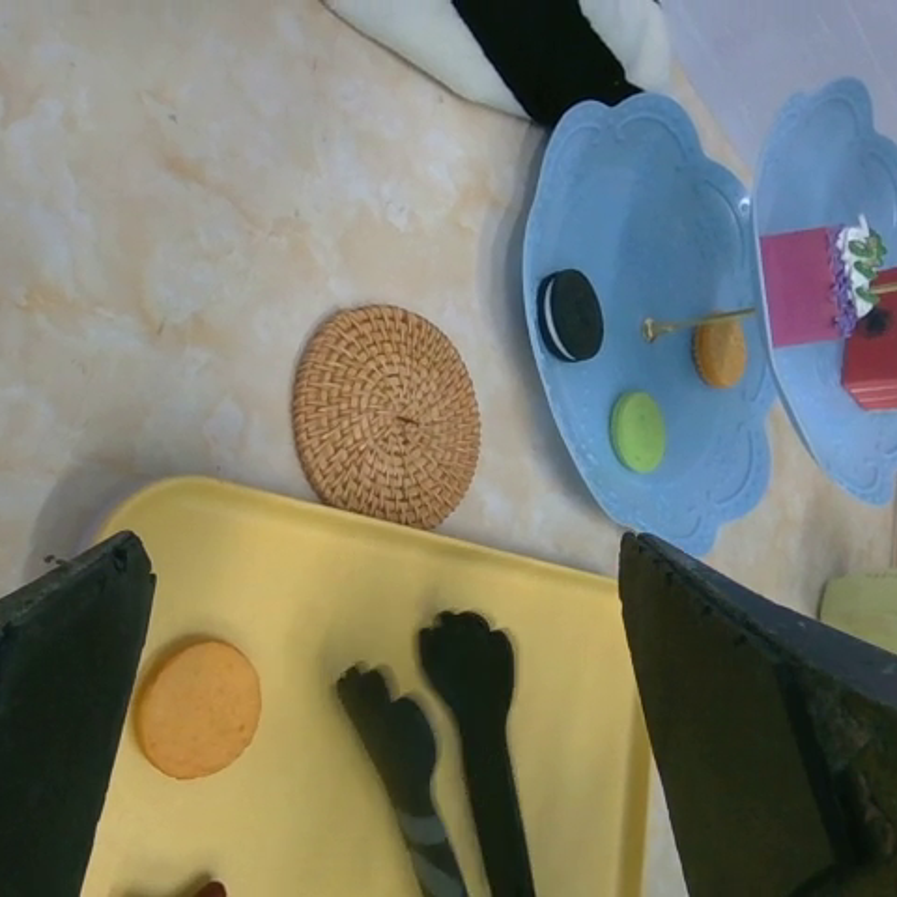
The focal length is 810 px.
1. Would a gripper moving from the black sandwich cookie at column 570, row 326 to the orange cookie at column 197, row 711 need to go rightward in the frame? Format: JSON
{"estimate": "no"}
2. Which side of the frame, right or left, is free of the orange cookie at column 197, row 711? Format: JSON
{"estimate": "right"}
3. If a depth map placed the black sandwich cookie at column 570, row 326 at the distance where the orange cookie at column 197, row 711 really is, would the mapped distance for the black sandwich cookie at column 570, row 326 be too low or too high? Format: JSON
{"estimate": "too low"}
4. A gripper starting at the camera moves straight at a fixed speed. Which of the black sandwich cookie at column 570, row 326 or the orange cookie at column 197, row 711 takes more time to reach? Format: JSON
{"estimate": "the black sandwich cookie"}
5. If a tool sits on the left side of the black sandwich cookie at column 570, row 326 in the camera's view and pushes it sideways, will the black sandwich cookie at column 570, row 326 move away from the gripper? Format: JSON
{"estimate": "yes"}
